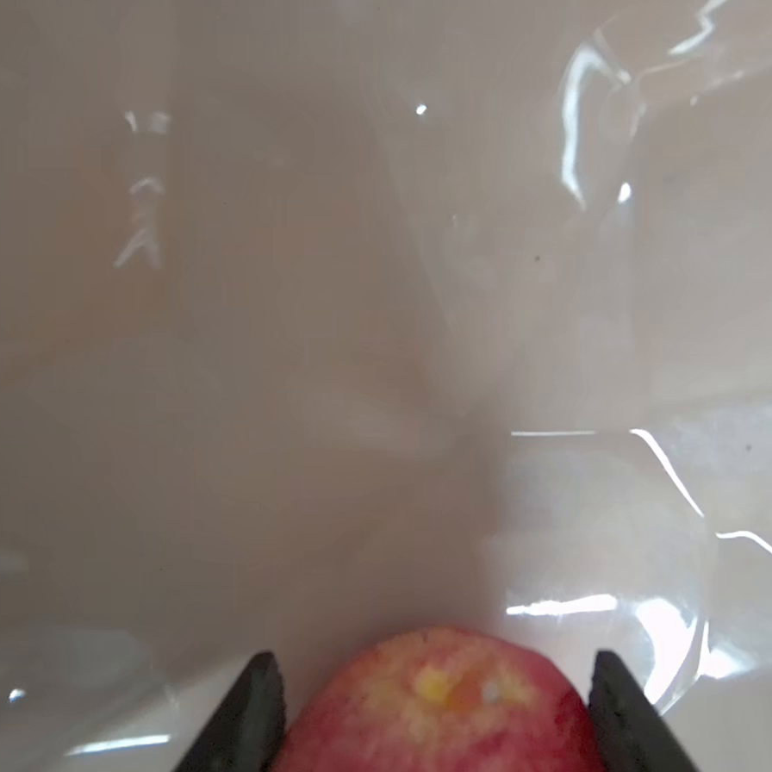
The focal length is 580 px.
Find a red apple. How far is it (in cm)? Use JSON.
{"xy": [438, 765], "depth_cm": 7.1}
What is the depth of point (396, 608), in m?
0.109
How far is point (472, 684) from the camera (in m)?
0.080
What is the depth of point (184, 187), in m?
0.076
